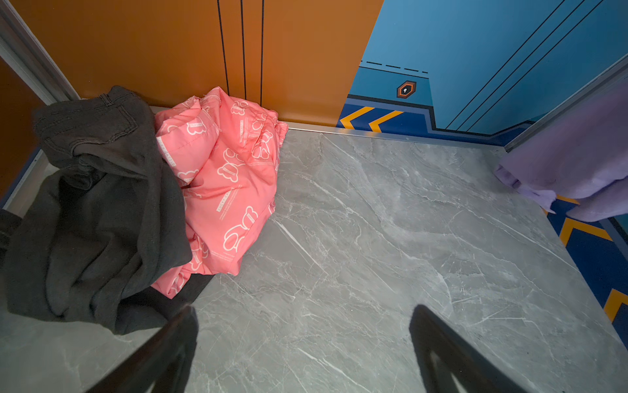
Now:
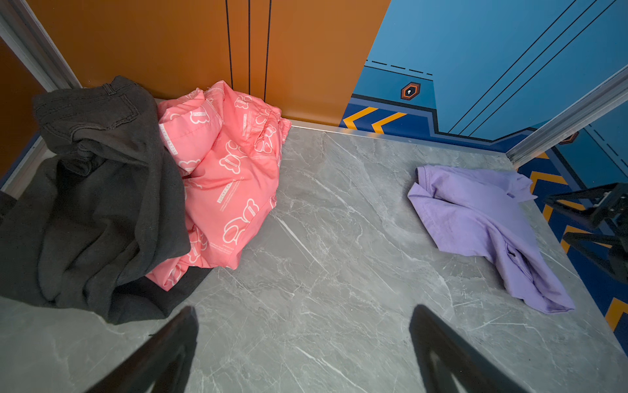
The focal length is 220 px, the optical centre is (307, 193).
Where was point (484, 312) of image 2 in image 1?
[482, 307]
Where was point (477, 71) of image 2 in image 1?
[473, 67]
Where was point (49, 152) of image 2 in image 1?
[50, 166]
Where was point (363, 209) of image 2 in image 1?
[361, 209]
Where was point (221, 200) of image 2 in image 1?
[220, 209]
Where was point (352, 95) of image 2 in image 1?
[348, 96]
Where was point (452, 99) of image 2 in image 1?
[448, 95]
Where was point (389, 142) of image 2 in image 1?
[386, 141]
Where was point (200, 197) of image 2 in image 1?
[200, 206]
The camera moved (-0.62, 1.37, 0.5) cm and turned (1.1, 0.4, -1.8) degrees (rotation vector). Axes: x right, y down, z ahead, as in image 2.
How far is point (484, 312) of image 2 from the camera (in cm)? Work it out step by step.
In image 1: (482, 307)
Lens distortion: small, but non-square pixels can throw off triangulation
Depth by eye ≈ 41.4 cm
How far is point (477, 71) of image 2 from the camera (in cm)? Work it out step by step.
In image 1: (473, 67)
Lens distortion: small, but non-square pixels can throw off triangulation
Depth by eye ≈ 49.1 cm
